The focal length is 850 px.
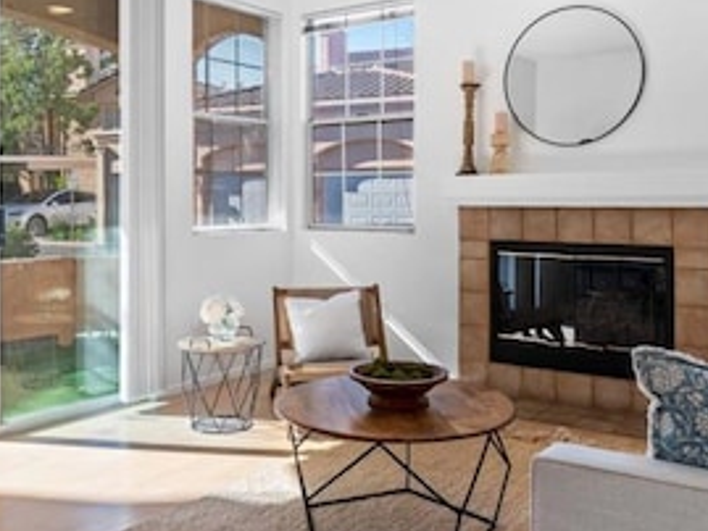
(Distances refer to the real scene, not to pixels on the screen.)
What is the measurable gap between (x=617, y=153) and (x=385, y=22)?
170cm

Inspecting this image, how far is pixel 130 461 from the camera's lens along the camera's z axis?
12.0ft

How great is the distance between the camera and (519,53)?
187 inches

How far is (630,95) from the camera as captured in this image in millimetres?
4467

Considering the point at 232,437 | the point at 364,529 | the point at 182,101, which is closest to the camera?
the point at 364,529

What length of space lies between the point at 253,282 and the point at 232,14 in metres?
1.70

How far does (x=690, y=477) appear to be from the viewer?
1.52 metres

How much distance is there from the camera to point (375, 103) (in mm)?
5373

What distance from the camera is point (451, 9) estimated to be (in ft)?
16.3

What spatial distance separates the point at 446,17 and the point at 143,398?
2.79m

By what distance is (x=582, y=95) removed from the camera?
460cm

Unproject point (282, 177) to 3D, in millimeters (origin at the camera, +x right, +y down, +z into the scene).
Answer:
(-480, -593, 5627)

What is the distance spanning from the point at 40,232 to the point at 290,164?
1916 millimetres

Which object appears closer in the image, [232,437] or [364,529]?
[364,529]

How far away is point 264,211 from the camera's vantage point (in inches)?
220

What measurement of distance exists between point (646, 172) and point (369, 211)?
1762mm

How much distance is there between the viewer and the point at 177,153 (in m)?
4.82

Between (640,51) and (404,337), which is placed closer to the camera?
(640,51)

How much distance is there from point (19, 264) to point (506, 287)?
2.57 meters

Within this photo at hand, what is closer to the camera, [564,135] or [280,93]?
[564,135]

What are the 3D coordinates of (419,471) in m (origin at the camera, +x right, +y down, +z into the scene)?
(0.25, 0.81, 3.48)

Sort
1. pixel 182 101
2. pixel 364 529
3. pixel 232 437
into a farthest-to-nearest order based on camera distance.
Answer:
1. pixel 182 101
2. pixel 232 437
3. pixel 364 529

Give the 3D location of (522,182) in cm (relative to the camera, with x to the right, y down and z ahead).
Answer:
(89, -45, 458)
